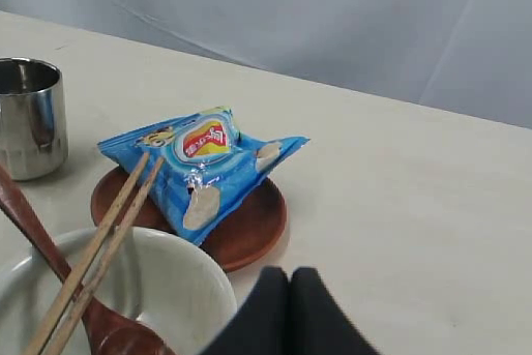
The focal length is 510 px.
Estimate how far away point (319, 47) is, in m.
0.906
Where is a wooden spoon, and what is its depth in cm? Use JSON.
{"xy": [60, 270], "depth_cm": 26.6}
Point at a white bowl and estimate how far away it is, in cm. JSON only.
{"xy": [168, 291], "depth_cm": 31.7}
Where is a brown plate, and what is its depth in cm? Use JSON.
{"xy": [240, 219], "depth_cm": 40.9}
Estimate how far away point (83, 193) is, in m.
0.423
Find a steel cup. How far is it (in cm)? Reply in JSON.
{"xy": [17, 117], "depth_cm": 38.2}
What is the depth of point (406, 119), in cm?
62.8
